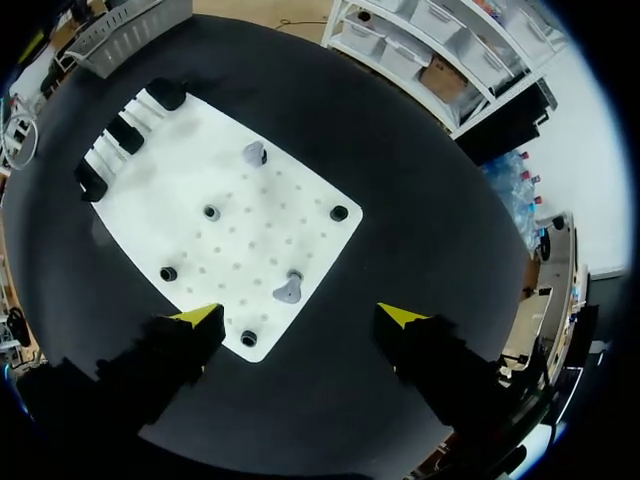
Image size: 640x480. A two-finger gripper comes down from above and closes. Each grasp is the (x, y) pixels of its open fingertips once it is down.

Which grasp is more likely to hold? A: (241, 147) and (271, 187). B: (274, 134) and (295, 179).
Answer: A

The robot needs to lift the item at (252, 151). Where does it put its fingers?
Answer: [[240, 153], [273, 175]]

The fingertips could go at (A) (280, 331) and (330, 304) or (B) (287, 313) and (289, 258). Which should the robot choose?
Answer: B

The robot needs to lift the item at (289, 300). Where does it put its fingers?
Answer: [[259, 300], [310, 270]]

